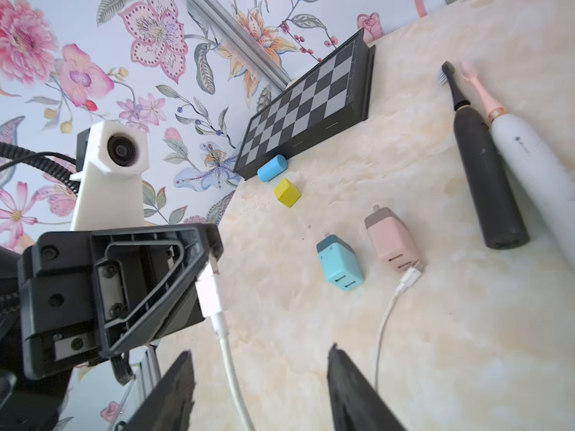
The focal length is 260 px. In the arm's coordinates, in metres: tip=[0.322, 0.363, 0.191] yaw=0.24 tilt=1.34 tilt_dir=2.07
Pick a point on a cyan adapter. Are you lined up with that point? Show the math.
Cyan adapter: pixel (339, 262)
Going straight down, the gripper lands at: (453, 425)
Offset right in the image ≈ -0.035 m
Offset up in the image ≈ 0.126 m
Image right, in the arm's axes = (cos(yaw), sin(yaw)) = (cos(0.24), sin(0.24)) = (0.971, 0.238)
Image up, in the arm's axes = (-sin(yaw), cos(yaw)) = (-0.238, 0.971)
Move = offset right * image right + offset up * image up = -0.035 * (0.971, 0.238) + 0.126 * (-0.238, 0.971) = (-0.064, 0.114) m
Goal = tip + move = (0.322, 0.363) + (-0.064, 0.114) = (0.258, 0.477) m
Length of the move = sqrt((-0.064)^2 + 0.114^2) = 0.131 m
Lined up (within 0.02 m)? 0.131 >= 0.02, so no
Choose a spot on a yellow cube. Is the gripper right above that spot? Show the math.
Yellow cube: pixel (287, 193)
Going straight down, the gripper lands at: (453, 425)
Offset right in the image ≈ -0.103 m
Offset up in the image ≈ 0.292 m
Image right, in the arm's axes = (cos(yaw), sin(yaw)) = (cos(0.24), sin(0.24)) = (0.971, 0.238)
Image up, in the arm's axes = (-sin(yaw), cos(yaw)) = (-0.238, 0.971)
Move = offset right * image right + offset up * image up = -0.103 * (0.971, 0.238) + 0.292 * (-0.238, 0.971) = (-0.170, 0.259) m
Goal = tip + move = (0.322, 0.363) + (-0.170, 0.259) = (0.152, 0.622) m
Length of the move = sqrt((-0.170)^2 + 0.259^2) = 0.310 m
Lined up (within 0.02 m)? 0.310 >= 0.02, so no
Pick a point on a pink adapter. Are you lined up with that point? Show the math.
Pink adapter: pixel (390, 239)
Going straight down, the gripper lands at: (453, 425)
Offset right in the image ≈ 0.020 m, ignoring height (the point only appears left of the landing spot because of the viewpoint)
Offset up in the image ≈ 0.120 m
Image right, in the arm's axes = (cos(yaw), sin(yaw)) = (cos(0.24), sin(0.24)) = (0.971, 0.238)
Image up, in the arm's axes = (-sin(yaw), cos(yaw)) = (-0.238, 0.971)
Move = offset right * image right + offset up * image up = 0.020 * (0.971, 0.238) + 0.120 * (-0.238, 0.971) = (-0.009, 0.121) m
Goal = tip + move = (0.322, 0.363) + (-0.009, 0.121) = (0.313, 0.484) m
Length of the move = sqrt((-0.009)^2 + 0.121^2) = 0.121 m
Lined up (within 0.02 m)? 0.121 >= 0.02, so no
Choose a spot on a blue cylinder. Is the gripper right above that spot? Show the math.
Blue cylinder: pixel (271, 168)
Going straight down, the gripper lands at: (453, 425)
Offset right in the image ≈ -0.131 m
Offset up in the image ≈ 0.381 m
Image right, in the arm's axes = (cos(yaw), sin(yaw)) = (cos(0.24), sin(0.24)) = (0.971, 0.238)
Image up, in the arm's axes = (-sin(yaw), cos(yaw)) = (-0.238, 0.971)
Move = offset right * image right + offset up * image up = -0.131 * (0.971, 0.238) + 0.381 * (-0.238, 0.971) = (-0.218, 0.339) m
Goal = tip + move = (0.322, 0.363) + (-0.218, 0.339) = (0.104, 0.702) m
Length of the move = sqrt((-0.218)^2 + 0.339^2) = 0.403 m
Lined up (within 0.02 m)? 0.403 >= 0.02, so no
